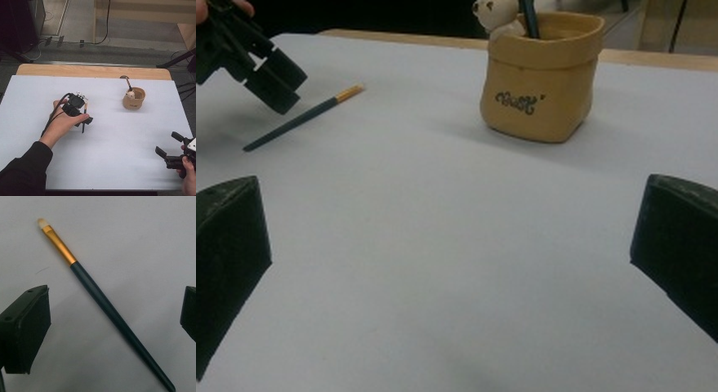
What is the depth value of the tan pot at pixel (x=544, y=78)?
10.1 in

Is the paintbrush at pixel (x=301, y=120) further back in the scene than the spot at (x=345, y=32)? Write 1 for yes and 0 for no.
0

If I drew a straight line from the spot at (x=482, y=254) to the paintbrush at pixel (x=301, y=120), how long would it be?
10.0 in

Which is farther from the spot the photo was taken from, the spot at (x=482, y=322) or the spot at (x=482, y=254)?
The spot at (x=482, y=254)

whats closer to the camera the spot at (x=418, y=104) or the spot at (x=705, y=349)
The spot at (x=705, y=349)

I want the one farther from the camera, the spot at (x=308, y=251) or the spot at (x=394, y=53).
The spot at (x=394, y=53)

